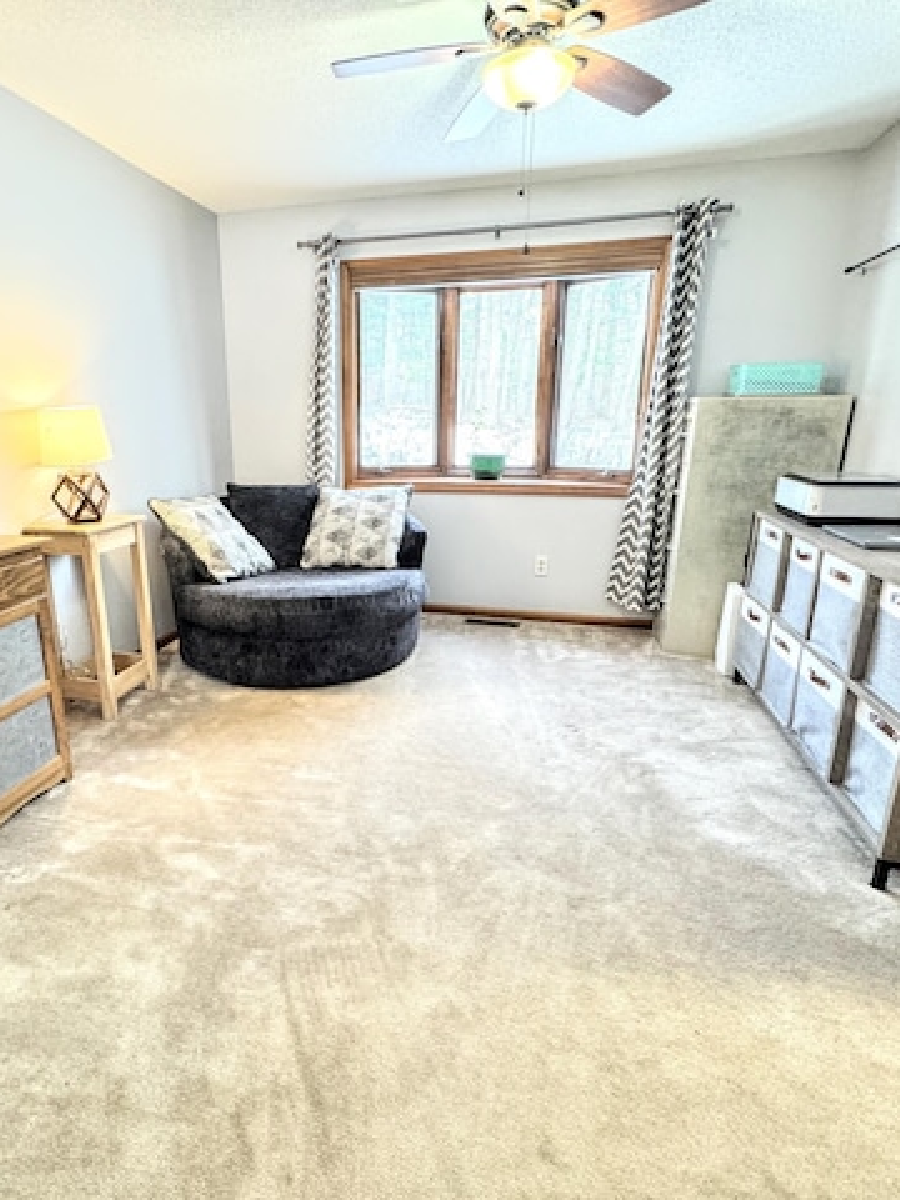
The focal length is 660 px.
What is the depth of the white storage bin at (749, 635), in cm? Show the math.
Opposite edges: (756, 602), (743, 683)
Actual span ~ 35.2 cm
Apparent span = sqrt((756 - 743)**2 + (683 - 602)**2) = 82 px
Distance from the camera = focal length * actual span / apparent span = 660 * 35.2 / 82 = 283.3 cm
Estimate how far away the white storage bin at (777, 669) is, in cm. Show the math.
Opposite edges: (787, 631), (774, 716)
Actual span ~ 32.2 cm
Apparent span = sqrt((787 - 774)**2 + (716 - 631)**2) = 86 px
Distance from the camera = focal length * actual span / apparent span = 660 * 32.2 / 86 = 247.1 cm
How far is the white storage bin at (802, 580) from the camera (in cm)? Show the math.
Opposite edges: (807, 541), (792, 632)
Actual span ~ 33.0 cm
Apparent span = sqrt((807 - 792)**2 + (632 - 541)**2) = 92 px
Distance from the camera = focal length * actual span / apparent span = 660 * 33.0 / 92 = 236.7 cm
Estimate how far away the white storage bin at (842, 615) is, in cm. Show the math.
Opposite edges: (851, 563), (834, 666)
Actual span ~ 32.3 cm
Apparent span = sqrt((851 - 834)**2 + (666 - 563)**2) = 104 px
Distance from the camera = focal length * actual span / apparent span = 660 * 32.3 / 104 = 205.0 cm
